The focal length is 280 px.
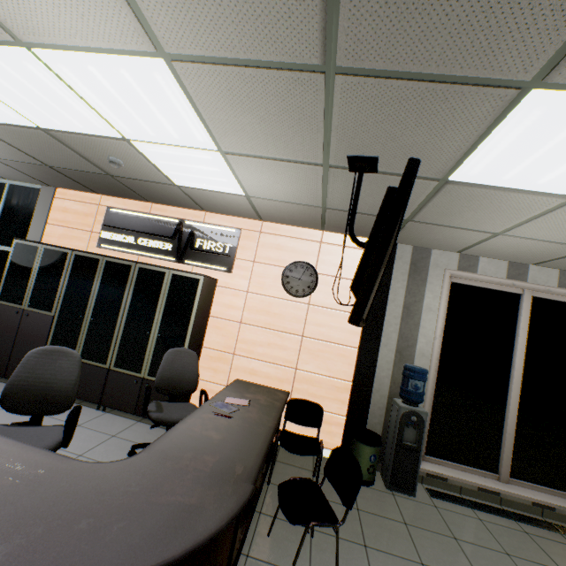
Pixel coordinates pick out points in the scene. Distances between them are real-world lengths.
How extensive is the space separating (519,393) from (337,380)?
255 cm

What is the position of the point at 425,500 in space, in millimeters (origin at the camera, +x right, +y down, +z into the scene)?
(1778, 2703, 3523)

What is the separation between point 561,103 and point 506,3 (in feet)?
2.28

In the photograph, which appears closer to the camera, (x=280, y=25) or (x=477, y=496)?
(x=280, y=25)

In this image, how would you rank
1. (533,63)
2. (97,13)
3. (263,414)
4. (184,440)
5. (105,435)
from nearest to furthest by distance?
(533,63)
(97,13)
(184,440)
(263,414)
(105,435)

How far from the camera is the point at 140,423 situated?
3.96 m

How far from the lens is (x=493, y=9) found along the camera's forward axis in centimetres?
112

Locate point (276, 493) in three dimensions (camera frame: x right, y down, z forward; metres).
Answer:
(-0.07, 2.28, 3.06)

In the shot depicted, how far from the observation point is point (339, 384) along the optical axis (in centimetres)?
421

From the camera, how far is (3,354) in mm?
4340

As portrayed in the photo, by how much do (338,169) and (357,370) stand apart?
289 cm

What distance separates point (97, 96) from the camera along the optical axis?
2217 mm

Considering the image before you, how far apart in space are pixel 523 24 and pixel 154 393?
4.74 metres

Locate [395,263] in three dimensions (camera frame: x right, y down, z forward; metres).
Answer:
(1.72, -0.30, 4.31)

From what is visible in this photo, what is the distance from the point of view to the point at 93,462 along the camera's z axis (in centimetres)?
178

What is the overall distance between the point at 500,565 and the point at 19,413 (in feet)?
15.0

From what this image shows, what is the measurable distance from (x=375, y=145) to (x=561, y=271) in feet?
12.7

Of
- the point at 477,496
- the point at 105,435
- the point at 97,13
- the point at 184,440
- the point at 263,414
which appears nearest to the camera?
the point at 97,13

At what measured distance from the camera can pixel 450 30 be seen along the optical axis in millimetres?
1230

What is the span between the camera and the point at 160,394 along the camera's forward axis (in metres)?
3.96

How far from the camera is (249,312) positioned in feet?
14.8

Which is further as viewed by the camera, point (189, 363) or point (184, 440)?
point (189, 363)

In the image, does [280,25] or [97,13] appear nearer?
[280,25]
